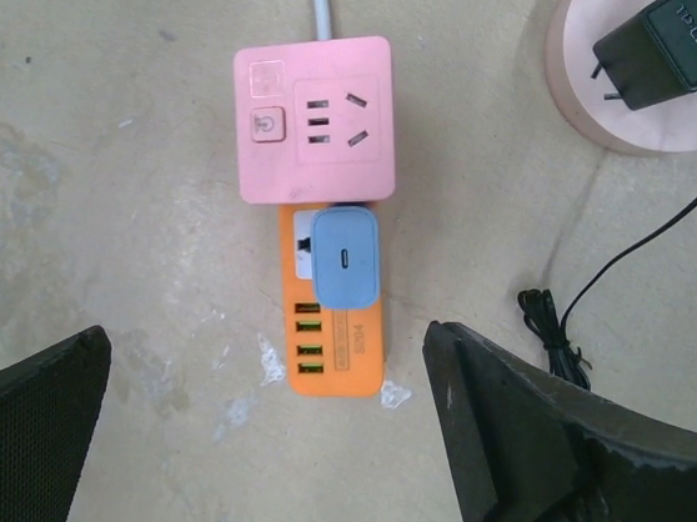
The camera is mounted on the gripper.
Prompt: From the tips of the fingers, how far is it to the pink block located at [325, 162]?
Response: Approx. 75 mm.

Prompt: Let me know the depth of the black plug adapter located at [681, 44].
Response: Approx. 186 mm.

Prompt: Left or right: which way must the jaws travel to line up with the black plug adapter located at [681, 44]?
Response: Right.

